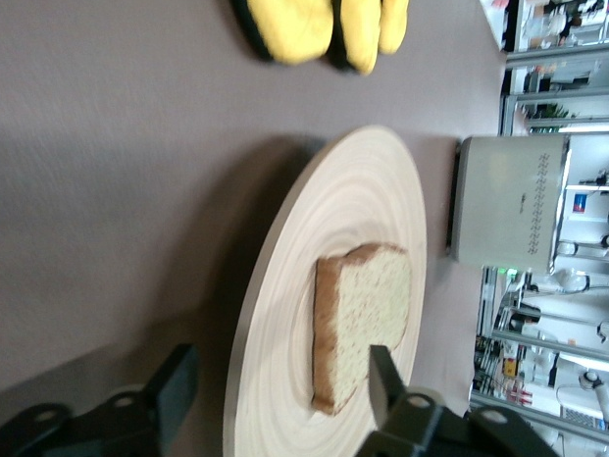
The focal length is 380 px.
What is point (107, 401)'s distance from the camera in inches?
4.38

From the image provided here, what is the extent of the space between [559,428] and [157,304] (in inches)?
60.66

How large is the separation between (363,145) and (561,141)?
540mm

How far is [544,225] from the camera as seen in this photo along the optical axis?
633mm

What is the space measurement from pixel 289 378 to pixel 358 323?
0.217 feet

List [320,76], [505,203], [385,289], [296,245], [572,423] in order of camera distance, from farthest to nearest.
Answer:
[572,423] > [505,203] > [385,289] > [320,76] > [296,245]

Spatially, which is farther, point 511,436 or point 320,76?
point 320,76

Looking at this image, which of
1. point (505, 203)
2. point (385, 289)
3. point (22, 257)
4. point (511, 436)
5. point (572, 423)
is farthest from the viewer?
point (572, 423)

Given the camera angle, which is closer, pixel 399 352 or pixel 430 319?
pixel 399 352

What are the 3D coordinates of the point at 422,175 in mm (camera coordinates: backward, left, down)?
(-531, -165, -75)

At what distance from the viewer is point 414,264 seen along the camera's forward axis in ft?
1.310

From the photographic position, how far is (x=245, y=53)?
0.207 m

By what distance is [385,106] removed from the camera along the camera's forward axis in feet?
1.284

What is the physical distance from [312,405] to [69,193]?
0.209 metres

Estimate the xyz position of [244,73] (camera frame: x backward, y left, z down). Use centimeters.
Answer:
(-20.8, 3.3, -8.5)

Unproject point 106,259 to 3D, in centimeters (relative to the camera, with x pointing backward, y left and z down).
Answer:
(-15.2, 8.0, 1.2)

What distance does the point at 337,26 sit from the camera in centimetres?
25.2

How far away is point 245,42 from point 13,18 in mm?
111

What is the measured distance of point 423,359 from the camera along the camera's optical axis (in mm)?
661

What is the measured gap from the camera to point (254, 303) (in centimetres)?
17.0

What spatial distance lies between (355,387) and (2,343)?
0.764ft

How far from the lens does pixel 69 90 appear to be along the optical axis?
134 millimetres

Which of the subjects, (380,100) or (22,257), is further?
(380,100)
